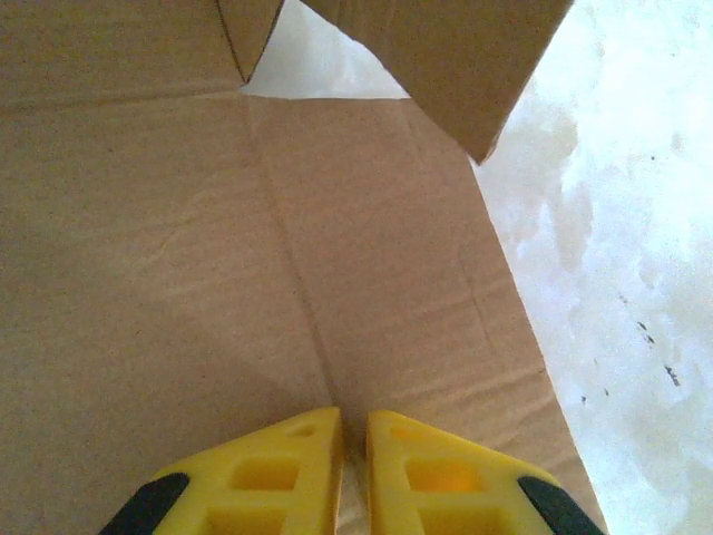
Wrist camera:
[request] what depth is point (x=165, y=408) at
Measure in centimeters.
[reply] 8.9 cm
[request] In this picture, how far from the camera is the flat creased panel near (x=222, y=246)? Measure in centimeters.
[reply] 10.1 cm
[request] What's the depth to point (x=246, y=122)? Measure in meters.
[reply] 0.111 m
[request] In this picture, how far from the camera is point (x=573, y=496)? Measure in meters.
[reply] 0.108 m
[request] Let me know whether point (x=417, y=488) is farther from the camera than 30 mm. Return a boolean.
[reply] true
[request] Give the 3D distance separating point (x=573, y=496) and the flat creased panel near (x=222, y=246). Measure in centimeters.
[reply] 10.5 cm
